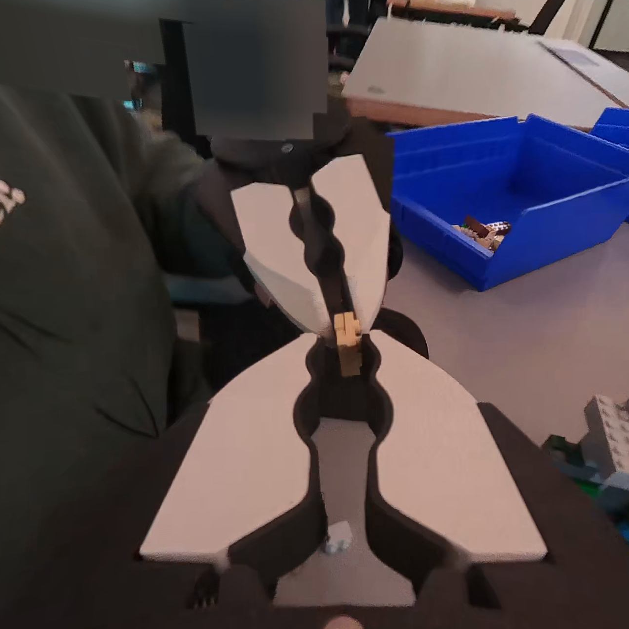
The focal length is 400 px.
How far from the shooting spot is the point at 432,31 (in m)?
1.527

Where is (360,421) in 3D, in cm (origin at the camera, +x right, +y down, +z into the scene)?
(3.7, 8.7, 29.8)

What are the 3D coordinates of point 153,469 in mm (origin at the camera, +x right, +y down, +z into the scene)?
(-31, 31, 77)

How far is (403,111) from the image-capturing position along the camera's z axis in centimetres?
76.7

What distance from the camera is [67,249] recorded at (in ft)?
0.779

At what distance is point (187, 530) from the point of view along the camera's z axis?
0.064 metres

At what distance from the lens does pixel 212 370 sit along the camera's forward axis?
31.8 cm

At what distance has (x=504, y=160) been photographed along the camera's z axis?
0.623m

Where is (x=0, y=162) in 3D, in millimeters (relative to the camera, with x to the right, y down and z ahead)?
(-155, -72, 222)

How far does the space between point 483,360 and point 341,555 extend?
0.218 meters

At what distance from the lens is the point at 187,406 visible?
0.936 ft

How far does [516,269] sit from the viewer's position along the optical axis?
0.440 m

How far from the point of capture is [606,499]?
0.675 ft
